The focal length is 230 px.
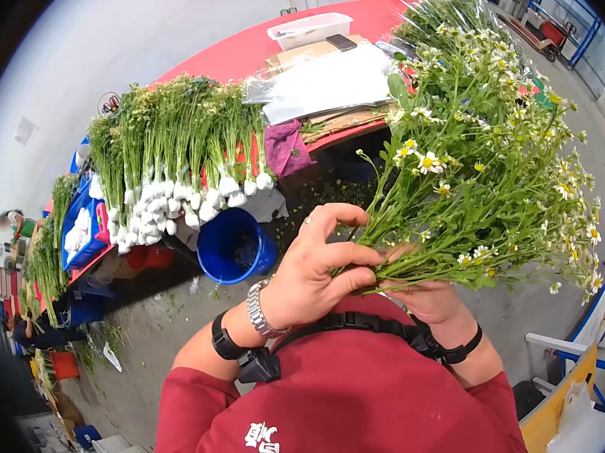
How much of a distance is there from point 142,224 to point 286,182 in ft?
3.35

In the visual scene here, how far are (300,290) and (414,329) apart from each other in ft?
0.78

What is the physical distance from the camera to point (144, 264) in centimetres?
157.8

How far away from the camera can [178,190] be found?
2.599ft

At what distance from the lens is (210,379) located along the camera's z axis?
24.8 centimetres

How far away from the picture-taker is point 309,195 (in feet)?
5.27

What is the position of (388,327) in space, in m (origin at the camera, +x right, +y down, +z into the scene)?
(0.130, 0.154, 0.316)

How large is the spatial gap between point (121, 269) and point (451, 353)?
216.1 centimetres

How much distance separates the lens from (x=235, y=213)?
3.764 ft

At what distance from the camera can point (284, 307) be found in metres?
0.22

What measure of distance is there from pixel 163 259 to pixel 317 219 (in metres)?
1.77

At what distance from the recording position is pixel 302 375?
0.809ft

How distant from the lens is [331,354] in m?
0.27

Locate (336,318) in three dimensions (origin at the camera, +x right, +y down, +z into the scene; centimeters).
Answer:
(5.1, 14.2, 33.8)

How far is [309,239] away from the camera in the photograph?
22.8 cm

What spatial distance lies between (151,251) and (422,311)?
172.1 centimetres

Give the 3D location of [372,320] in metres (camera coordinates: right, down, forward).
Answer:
(0.104, 0.142, 0.321)
